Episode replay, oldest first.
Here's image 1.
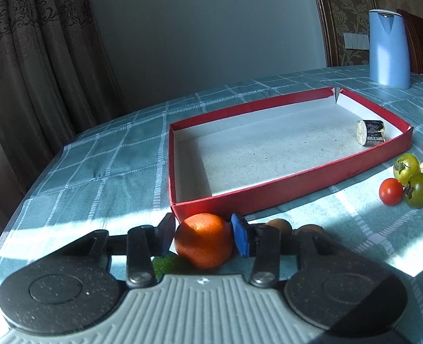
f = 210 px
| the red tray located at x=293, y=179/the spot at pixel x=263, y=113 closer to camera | The red tray located at x=293, y=179. |
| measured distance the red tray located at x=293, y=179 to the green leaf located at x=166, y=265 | 12 cm. |
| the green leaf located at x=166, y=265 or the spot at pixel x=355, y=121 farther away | The spot at pixel x=355, y=121. |
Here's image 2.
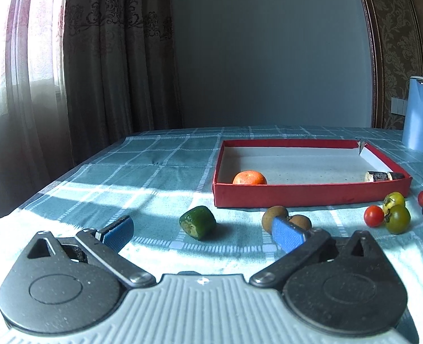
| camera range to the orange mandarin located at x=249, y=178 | 26 cm. |
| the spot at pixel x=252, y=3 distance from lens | 97 cm. |
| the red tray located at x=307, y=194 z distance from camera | 24 cm. |
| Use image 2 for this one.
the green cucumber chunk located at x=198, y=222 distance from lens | 20 cm. |
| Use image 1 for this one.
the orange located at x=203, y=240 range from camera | 14 cm. |
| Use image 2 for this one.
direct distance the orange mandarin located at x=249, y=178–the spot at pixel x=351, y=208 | 15 cm. |
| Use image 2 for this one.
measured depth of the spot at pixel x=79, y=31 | 65 cm. |
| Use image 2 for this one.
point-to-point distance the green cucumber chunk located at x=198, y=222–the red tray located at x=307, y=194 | 14 cm. |
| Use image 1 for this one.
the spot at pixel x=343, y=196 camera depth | 17 cm. |
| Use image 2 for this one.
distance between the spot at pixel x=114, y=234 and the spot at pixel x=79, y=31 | 101 cm. |
